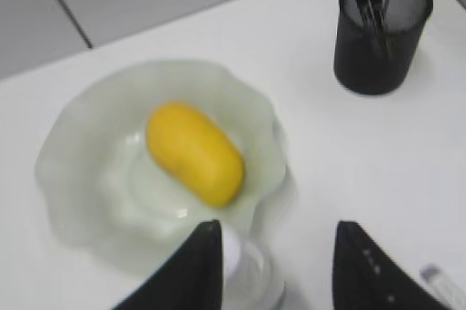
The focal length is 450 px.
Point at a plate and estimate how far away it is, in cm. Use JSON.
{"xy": [115, 205], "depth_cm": 40.9}
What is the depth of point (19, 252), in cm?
39.9
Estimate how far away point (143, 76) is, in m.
0.429
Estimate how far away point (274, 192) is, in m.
0.411
